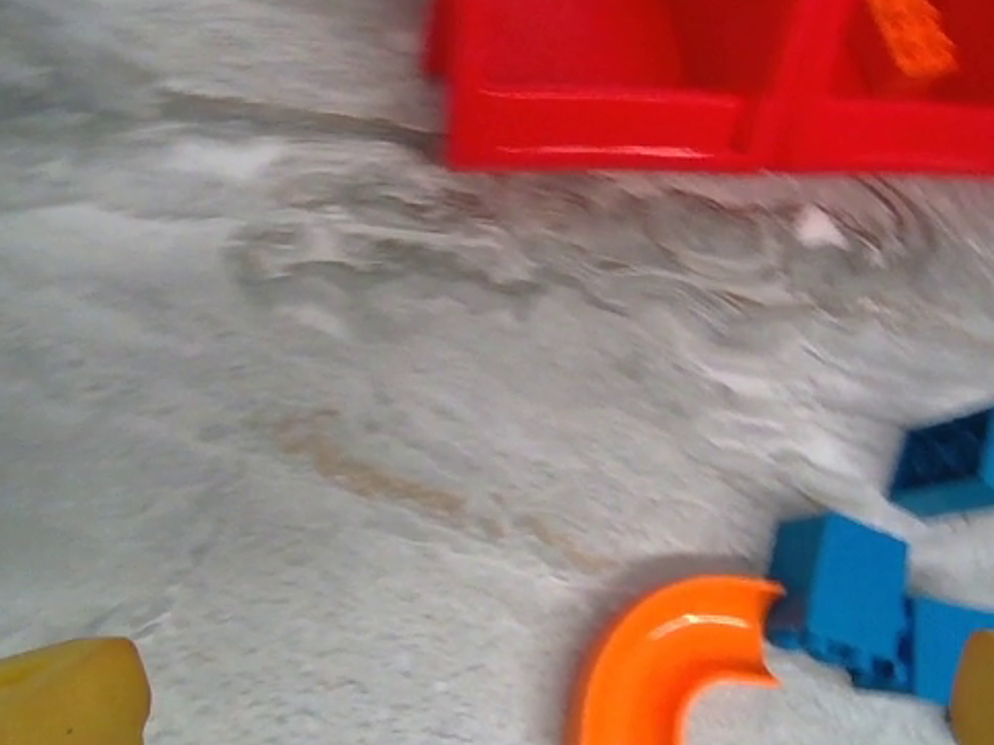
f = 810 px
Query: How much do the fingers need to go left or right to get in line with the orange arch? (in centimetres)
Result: 3.9 cm right
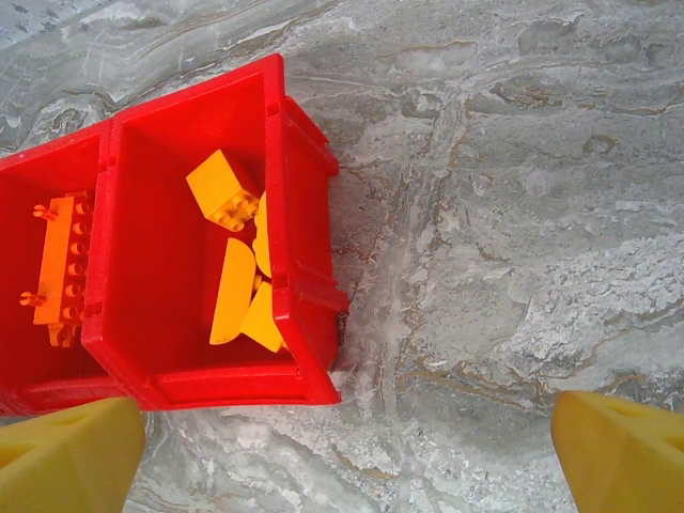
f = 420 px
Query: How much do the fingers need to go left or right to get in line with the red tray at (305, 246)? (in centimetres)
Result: 2.1 cm left
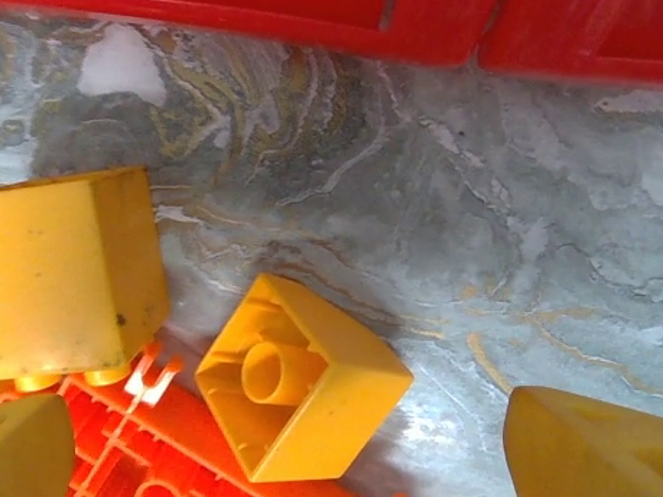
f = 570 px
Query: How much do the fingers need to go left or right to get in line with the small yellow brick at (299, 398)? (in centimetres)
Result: 0.2 cm right
